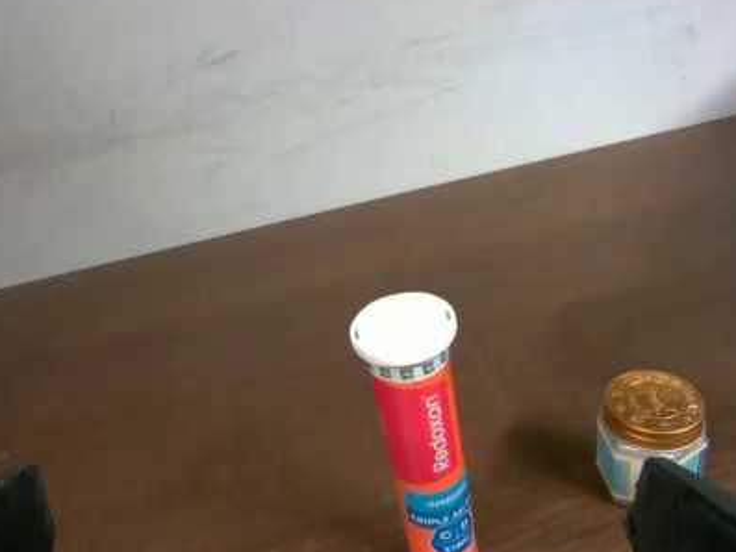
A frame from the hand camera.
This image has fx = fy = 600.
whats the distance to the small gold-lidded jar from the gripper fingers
approximately 18.8 centimetres

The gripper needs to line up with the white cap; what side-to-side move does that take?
1.8 centimetres right

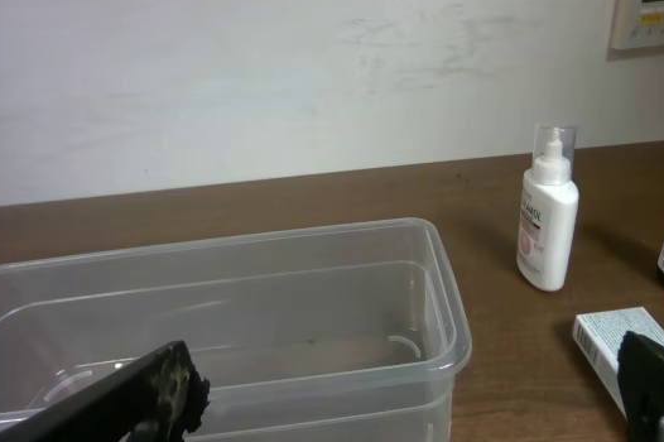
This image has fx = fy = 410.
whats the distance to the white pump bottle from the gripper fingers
approximately 25.9 centimetres

